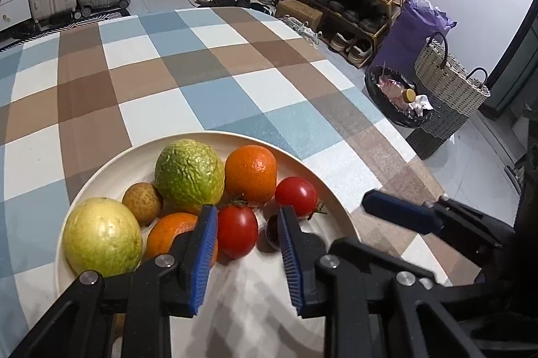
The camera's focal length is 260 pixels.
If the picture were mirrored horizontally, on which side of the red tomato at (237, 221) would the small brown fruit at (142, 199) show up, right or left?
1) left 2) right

2) right

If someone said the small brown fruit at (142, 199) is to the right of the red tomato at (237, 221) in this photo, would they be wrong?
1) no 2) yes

2) yes

